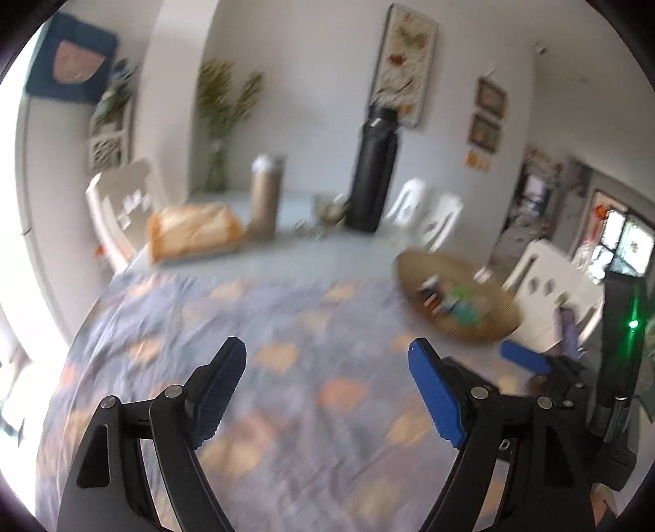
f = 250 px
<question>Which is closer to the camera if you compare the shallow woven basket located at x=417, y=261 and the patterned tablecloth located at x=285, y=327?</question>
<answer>The patterned tablecloth, by the look of it.</answer>
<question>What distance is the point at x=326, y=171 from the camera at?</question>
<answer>Around 41.2 inches.</answer>
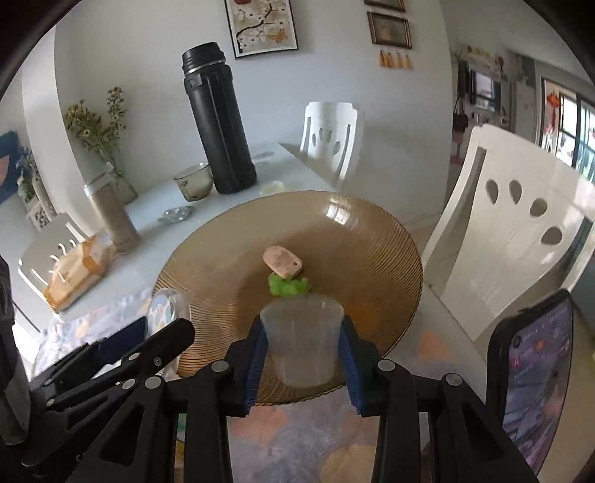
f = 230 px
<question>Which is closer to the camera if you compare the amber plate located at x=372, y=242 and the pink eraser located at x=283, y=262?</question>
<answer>The amber plate, by the look of it.</answer>
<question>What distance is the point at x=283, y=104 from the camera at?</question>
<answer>Around 30.9 inches.</answer>
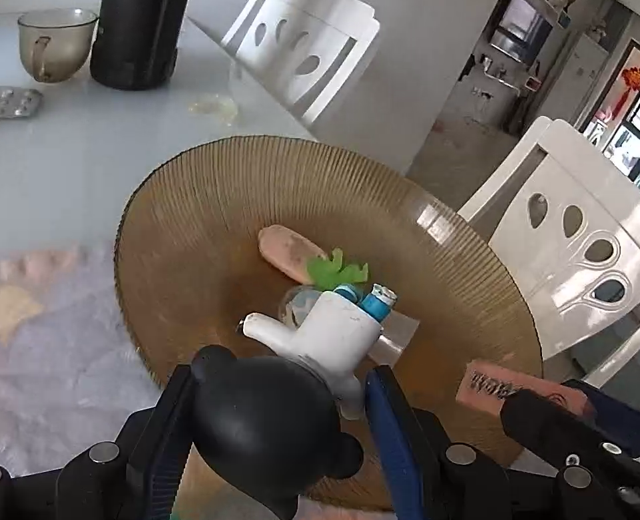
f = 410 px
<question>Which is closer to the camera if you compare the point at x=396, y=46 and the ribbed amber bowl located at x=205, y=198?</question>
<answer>The ribbed amber bowl located at x=205, y=198, by the look of it.</answer>
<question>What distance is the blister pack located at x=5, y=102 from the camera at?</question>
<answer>Around 12.6 inches.</answer>
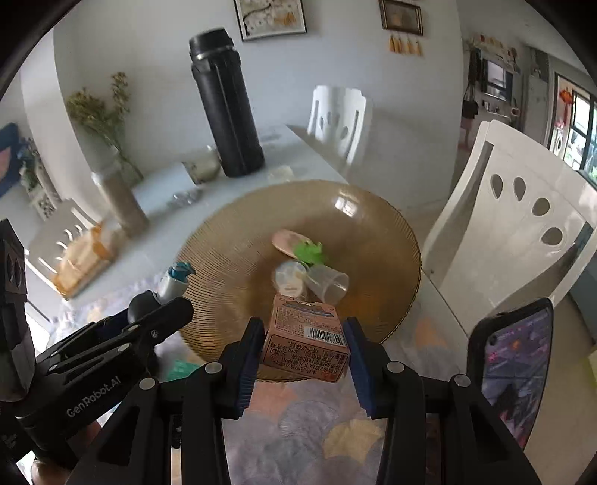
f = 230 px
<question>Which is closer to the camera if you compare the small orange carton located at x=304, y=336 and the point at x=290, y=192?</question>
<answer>The small orange carton located at x=304, y=336, by the look of it.</answer>
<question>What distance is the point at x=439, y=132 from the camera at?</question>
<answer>Around 39.8 inches.</answer>
